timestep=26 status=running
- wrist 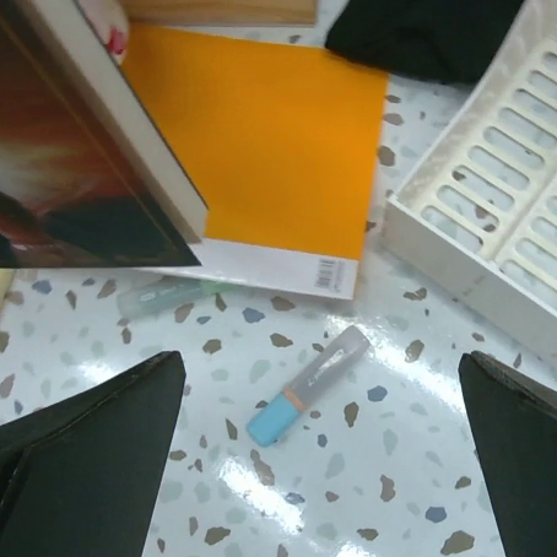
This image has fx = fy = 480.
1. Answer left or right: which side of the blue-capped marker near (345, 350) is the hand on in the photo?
Left
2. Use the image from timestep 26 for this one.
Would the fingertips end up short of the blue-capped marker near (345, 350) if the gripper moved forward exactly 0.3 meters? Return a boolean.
False
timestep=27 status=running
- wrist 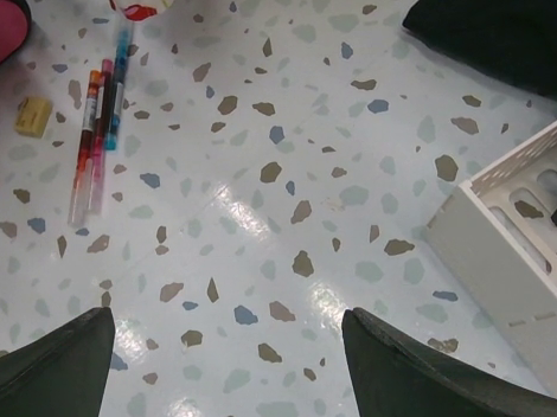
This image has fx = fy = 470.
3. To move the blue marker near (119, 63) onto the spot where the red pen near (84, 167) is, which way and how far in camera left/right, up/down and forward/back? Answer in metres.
0.02 meters left, then 0.10 meters down, then 0.02 meters back
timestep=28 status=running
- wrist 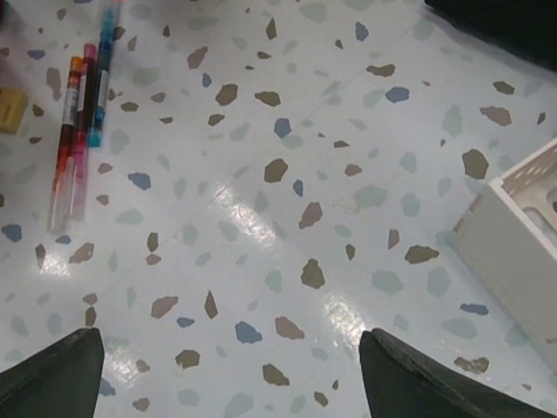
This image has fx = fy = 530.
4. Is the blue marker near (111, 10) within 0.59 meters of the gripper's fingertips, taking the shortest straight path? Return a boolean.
True
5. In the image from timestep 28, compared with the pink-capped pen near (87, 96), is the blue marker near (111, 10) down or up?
Up
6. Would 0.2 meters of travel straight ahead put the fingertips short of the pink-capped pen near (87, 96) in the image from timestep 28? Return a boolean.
True
